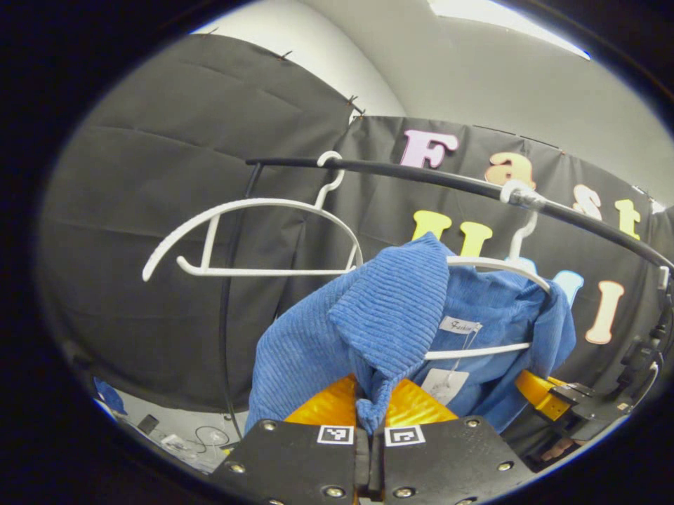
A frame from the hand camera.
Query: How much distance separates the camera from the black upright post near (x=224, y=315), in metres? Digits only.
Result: 0.458
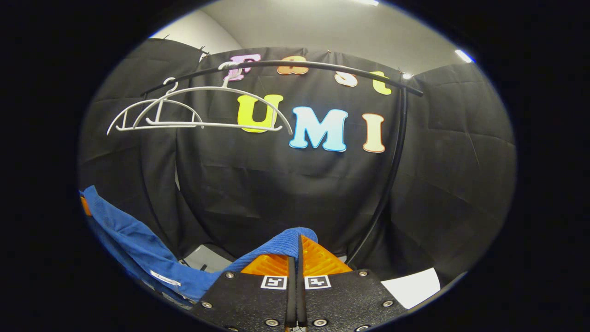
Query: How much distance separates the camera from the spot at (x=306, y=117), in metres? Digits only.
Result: 0.870
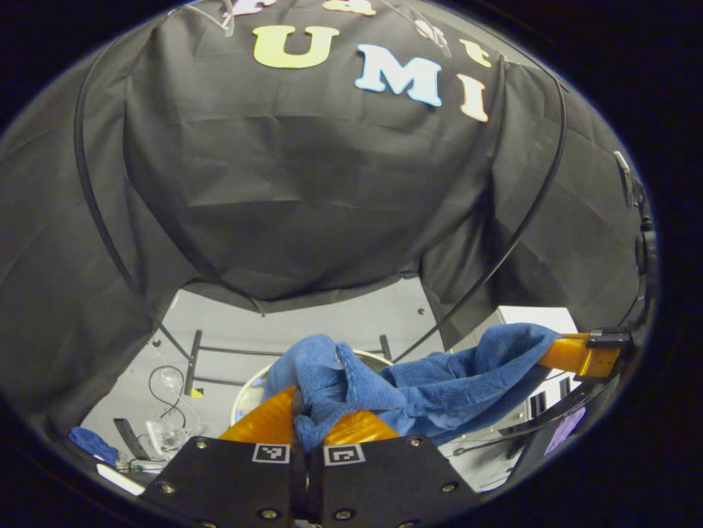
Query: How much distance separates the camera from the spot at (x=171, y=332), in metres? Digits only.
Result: 0.832
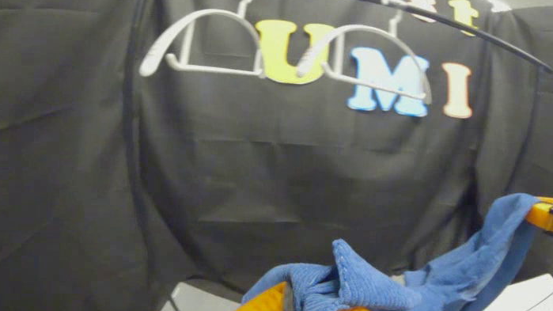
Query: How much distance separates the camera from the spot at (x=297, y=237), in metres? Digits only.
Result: 1.146
